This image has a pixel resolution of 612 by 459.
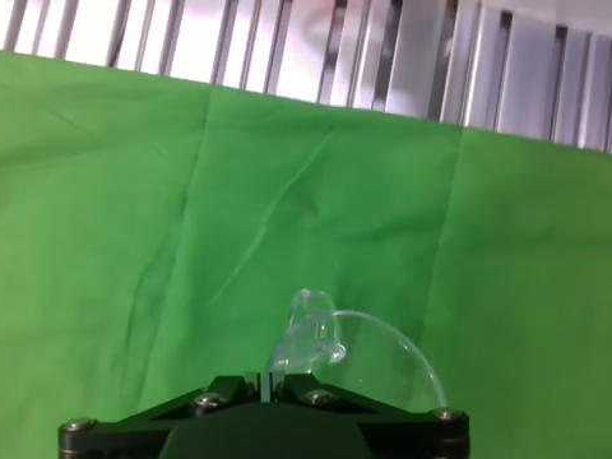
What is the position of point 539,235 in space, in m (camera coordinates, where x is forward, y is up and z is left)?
(0.406, -0.004, -0.160)

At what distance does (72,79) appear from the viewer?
0.413 m

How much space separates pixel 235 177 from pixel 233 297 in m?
0.085

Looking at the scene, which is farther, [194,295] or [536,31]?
[536,31]

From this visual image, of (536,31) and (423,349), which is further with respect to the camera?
(536,31)

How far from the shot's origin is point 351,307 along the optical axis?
0.399 m

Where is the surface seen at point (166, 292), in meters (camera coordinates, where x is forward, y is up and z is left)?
(0.398, -0.044, 0.098)

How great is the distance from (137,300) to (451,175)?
237 millimetres

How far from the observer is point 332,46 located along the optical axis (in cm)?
42.6

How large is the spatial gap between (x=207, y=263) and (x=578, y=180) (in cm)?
26.3

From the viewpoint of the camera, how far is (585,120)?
422mm

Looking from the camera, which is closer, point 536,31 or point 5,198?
point 5,198

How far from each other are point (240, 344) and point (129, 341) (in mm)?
77

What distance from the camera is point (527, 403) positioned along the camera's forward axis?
0.393 meters

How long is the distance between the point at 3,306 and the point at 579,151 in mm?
415

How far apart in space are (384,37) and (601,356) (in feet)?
0.874

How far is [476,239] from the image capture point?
40.5cm

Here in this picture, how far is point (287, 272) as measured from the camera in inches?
15.81

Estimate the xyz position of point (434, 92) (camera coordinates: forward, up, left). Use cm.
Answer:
(42.3, 9.9, -9.3)

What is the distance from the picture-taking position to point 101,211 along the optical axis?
405 mm

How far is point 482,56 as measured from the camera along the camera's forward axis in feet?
1.402
